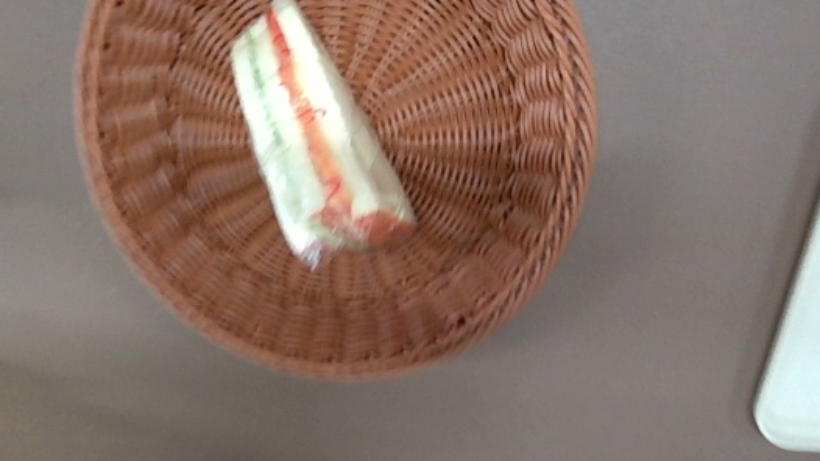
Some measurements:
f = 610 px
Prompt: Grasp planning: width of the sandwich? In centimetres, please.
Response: Approximately 5.9 cm

